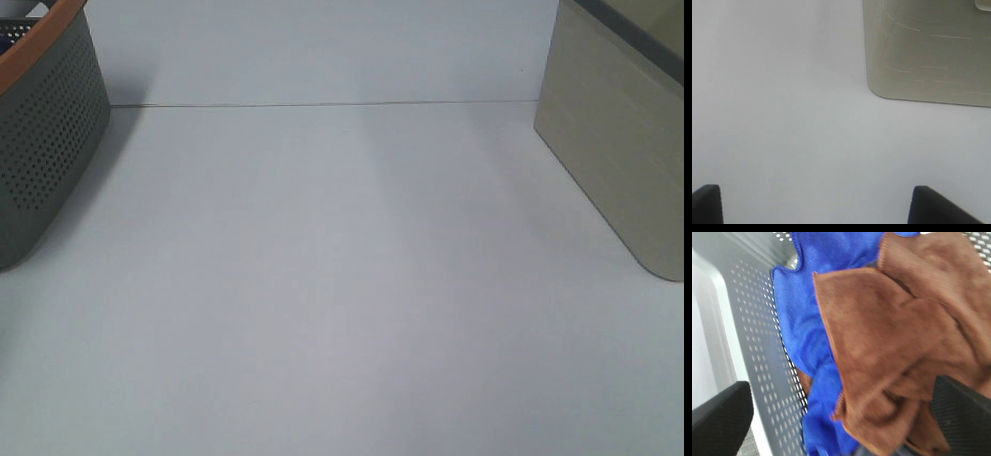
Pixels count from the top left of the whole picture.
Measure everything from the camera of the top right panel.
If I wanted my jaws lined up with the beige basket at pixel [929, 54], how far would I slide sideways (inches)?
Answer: Around 5.9 inches to the right.
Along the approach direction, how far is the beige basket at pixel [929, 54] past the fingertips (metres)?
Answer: 0.284 metres forward.
